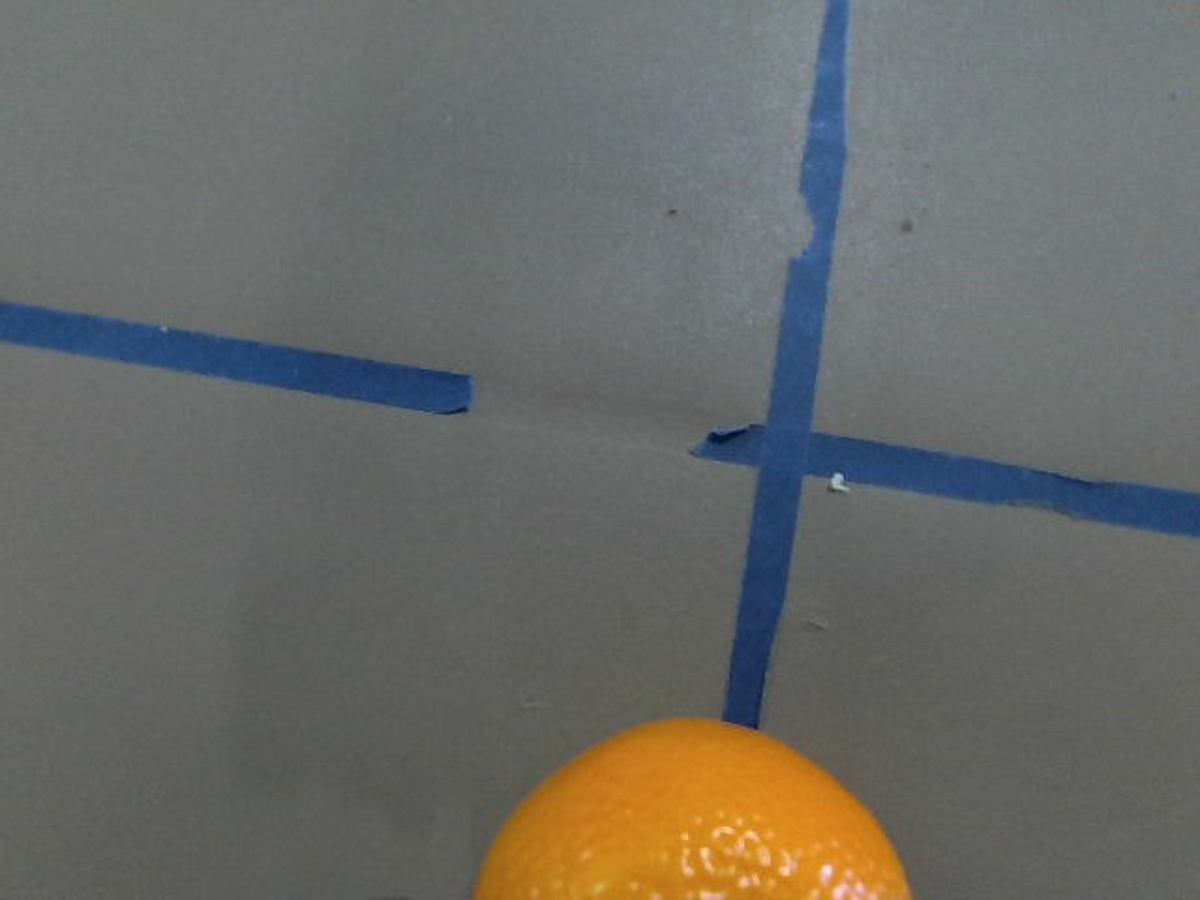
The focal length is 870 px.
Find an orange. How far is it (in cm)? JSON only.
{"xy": [681, 807], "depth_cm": 13.7}
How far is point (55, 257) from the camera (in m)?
0.207
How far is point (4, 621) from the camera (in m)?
0.193
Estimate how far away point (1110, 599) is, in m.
0.187
